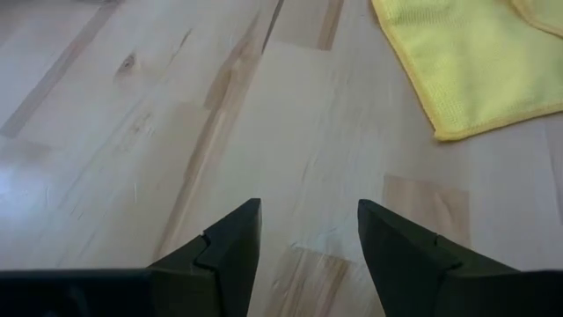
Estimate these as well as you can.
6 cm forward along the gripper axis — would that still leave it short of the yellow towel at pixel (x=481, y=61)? yes
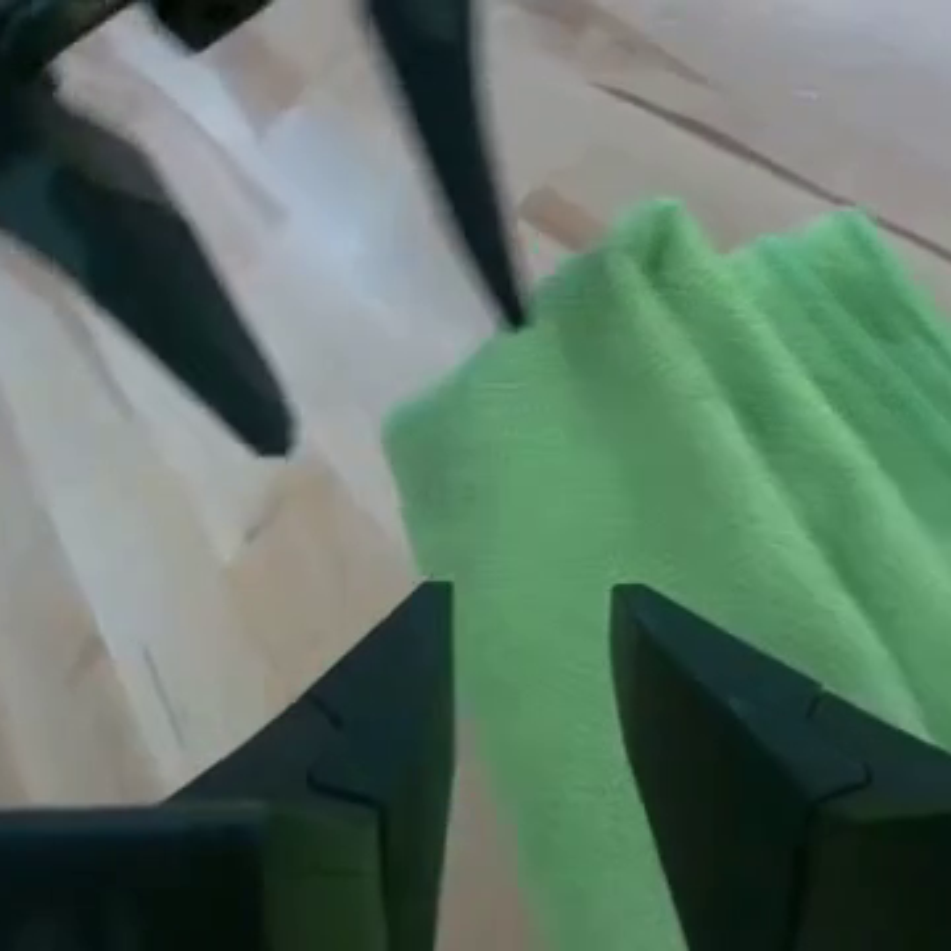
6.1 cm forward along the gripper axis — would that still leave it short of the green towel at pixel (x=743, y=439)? yes
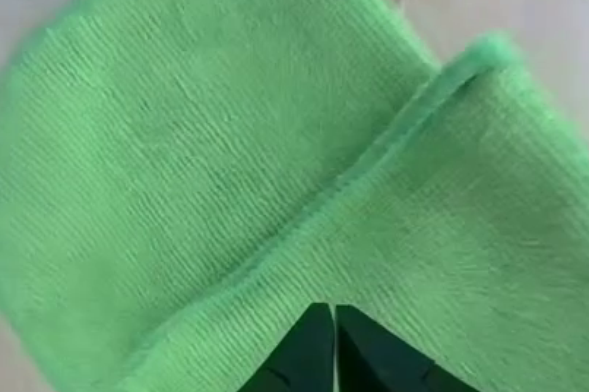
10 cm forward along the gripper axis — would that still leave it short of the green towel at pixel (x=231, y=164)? no
